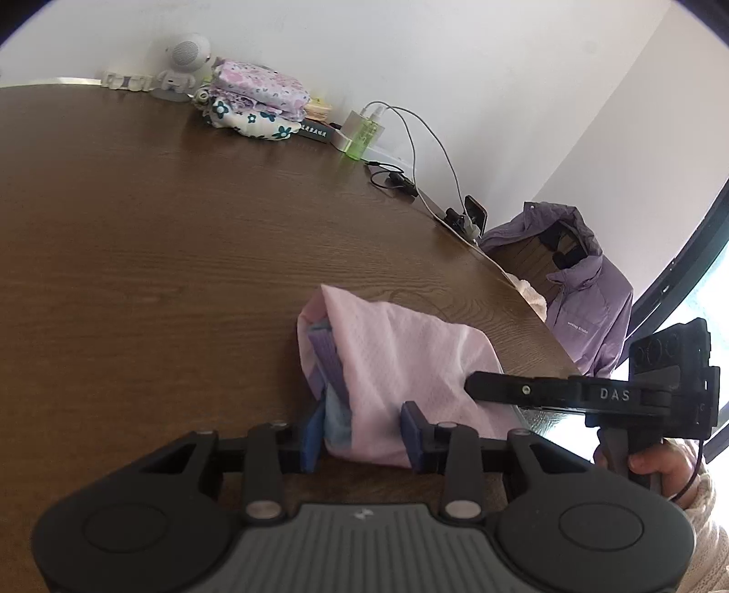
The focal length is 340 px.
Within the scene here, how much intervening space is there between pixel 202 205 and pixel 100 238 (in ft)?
0.328

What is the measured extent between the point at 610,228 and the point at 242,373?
1.374 m

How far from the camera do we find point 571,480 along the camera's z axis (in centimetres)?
6.3

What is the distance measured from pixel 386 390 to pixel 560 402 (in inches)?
4.23

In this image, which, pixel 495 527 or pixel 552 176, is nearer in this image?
pixel 495 527

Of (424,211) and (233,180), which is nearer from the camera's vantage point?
(233,180)

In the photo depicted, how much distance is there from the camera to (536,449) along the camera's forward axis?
0.082 metres

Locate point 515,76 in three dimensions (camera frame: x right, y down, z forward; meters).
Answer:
(0.447, -0.753, 0.719)

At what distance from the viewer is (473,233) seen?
579mm

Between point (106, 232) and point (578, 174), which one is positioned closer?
point (106, 232)

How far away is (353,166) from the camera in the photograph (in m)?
0.573

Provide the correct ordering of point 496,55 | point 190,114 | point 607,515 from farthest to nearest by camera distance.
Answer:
1. point 496,55
2. point 190,114
3. point 607,515

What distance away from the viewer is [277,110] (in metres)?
0.416

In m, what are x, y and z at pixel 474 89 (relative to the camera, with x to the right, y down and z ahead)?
(0.304, -0.665, 0.724)

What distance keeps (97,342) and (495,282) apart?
1.731 feet

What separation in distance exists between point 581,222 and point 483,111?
0.431 meters

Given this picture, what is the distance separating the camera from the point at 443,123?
2.590 ft

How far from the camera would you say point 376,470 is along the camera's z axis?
165mm

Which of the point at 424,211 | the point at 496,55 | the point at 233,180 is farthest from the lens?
the point at 496,55

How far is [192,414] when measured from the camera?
135 millimetres

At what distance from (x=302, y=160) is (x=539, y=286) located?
727 mm

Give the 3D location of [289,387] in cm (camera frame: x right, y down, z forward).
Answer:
(-4.0, 3.0, 17.4)

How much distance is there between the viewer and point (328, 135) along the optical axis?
1.978 feet
